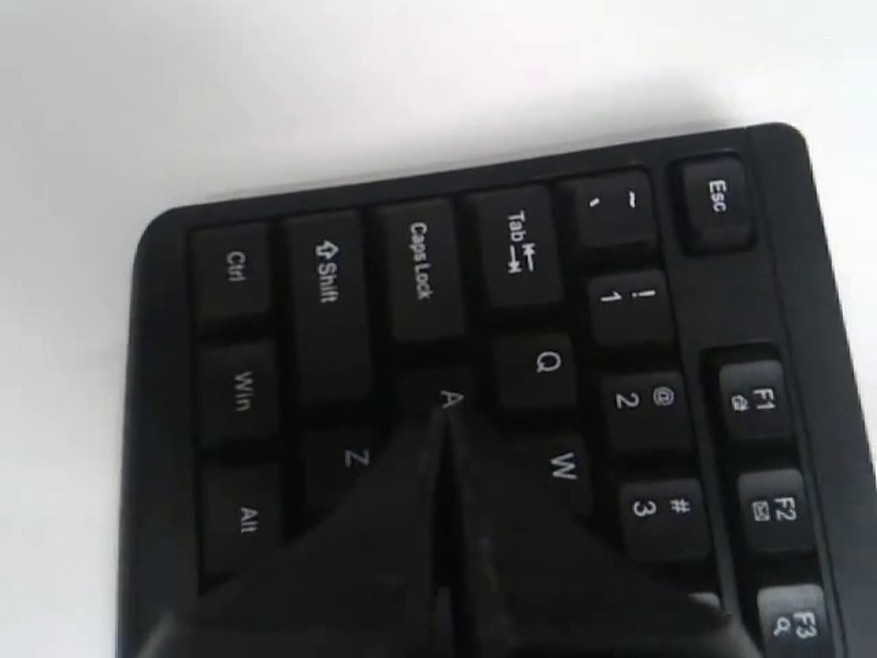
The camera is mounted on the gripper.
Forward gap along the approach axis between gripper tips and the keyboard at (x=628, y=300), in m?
Roughly 0.017 metres
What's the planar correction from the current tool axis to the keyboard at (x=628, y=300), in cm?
3.4 centimetres to the right, 3.0 centimetres up
